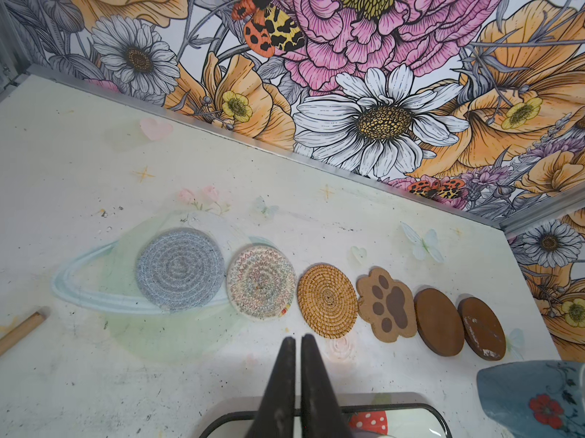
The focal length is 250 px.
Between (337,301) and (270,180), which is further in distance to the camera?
(270,180)

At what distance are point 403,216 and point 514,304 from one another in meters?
0.326

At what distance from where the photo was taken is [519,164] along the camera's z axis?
21.83 inches

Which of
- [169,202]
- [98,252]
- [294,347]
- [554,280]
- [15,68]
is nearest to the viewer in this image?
[294,347]

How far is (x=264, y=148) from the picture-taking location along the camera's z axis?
1.690 ft

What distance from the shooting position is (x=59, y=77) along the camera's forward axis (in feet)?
1.410

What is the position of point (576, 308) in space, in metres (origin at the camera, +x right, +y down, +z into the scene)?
(0.692, 0.203, 0.586)

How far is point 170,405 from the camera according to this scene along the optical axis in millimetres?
277

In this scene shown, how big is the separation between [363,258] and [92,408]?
409 mm

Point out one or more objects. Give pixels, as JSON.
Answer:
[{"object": "light blue mug", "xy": [543, 398]}]

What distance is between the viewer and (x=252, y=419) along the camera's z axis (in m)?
0.283

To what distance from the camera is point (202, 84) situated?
0.442 meters

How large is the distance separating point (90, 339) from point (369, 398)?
358mm

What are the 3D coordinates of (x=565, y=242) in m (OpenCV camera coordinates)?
(0.716, 0.058, 0.627)

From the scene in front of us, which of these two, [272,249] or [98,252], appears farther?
[272,249]

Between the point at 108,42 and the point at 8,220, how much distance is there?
288 mm

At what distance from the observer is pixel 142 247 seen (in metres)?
0.339

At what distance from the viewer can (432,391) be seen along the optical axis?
39.4 cm
